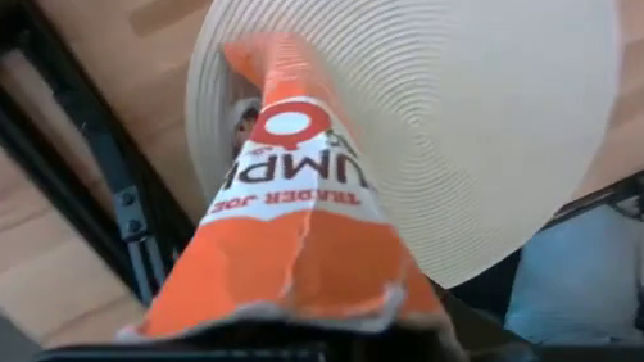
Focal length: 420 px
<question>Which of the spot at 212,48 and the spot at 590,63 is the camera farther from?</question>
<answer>The spot at 590,63.</answer>
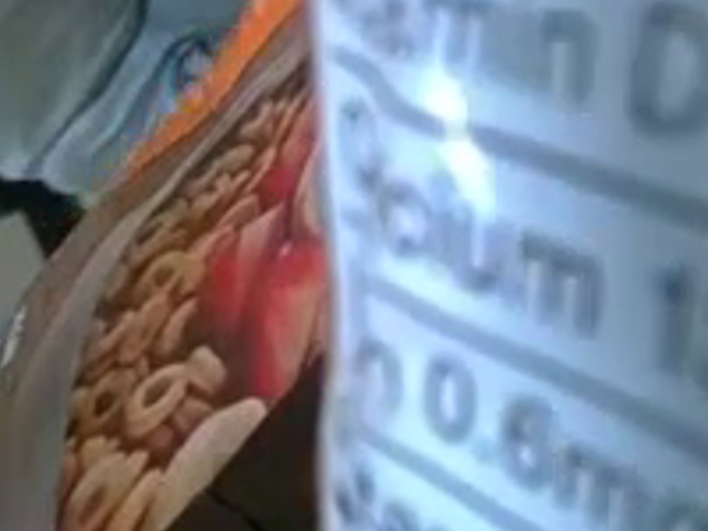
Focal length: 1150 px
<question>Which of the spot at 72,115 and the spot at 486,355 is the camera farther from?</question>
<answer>The spot at 72,115.</answer>
